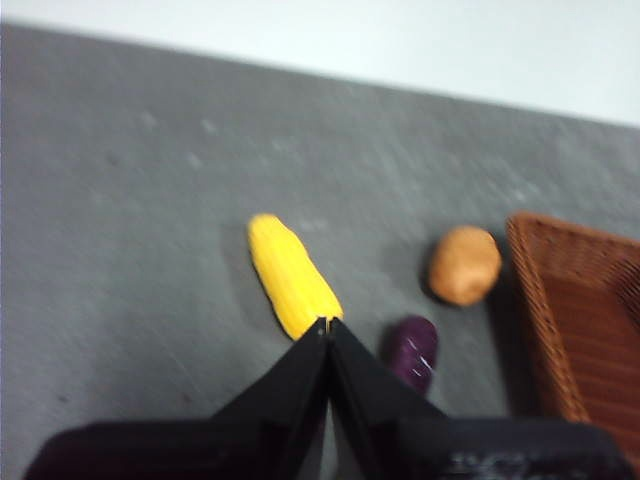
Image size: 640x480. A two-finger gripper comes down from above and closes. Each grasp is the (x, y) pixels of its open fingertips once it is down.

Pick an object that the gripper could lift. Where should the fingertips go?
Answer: [[239, 296], [326, 275]]

